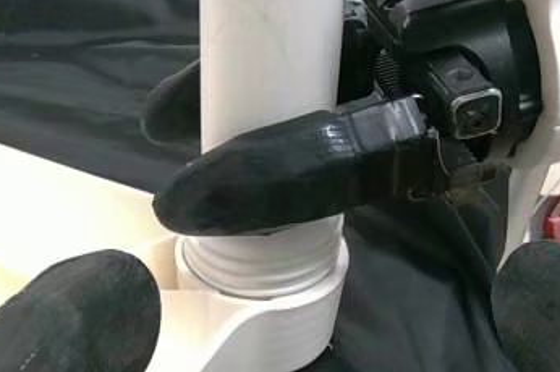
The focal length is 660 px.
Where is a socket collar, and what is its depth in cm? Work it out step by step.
Location: (259, 279)
Endpoints: (181, 273), (340, 253)
Size in the image = sqrt((340 - 181)^2 + (273 - 253)^2) = 160 px
Actual size: about 4.9 cm
Distance = focal length * actual size / size in the image = 660 * 4.9 / 160 = 20.2 cm
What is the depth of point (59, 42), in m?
0.419
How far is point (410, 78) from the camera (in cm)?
17.6
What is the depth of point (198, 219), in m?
0.172
